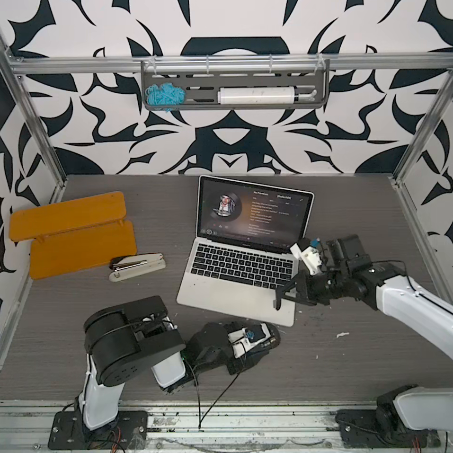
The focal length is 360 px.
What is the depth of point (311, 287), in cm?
75.2
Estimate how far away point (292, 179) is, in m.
1.241
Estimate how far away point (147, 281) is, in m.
0.975
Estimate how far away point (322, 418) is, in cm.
76.7
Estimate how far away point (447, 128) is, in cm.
103.6
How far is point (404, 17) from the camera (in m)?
0.866
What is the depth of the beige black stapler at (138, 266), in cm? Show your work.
True size: about 14.8 cm
Edges: (111, 269), (165, 262)
Size in the image = sqrt((165 - 111)^2 + (269 - 262)^2) = 54 px
Depth = focal length * true size / size in the image = 360 * 14.8 / 54 = 98.7 cm
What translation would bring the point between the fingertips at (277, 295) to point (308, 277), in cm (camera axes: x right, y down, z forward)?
5.4, -5.5, -6.9
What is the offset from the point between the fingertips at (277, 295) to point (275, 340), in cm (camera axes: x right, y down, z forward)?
0.0, 11.2, 2.4
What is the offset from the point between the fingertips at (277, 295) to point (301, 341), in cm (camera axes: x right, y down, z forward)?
6.7, 12.1, 4.5
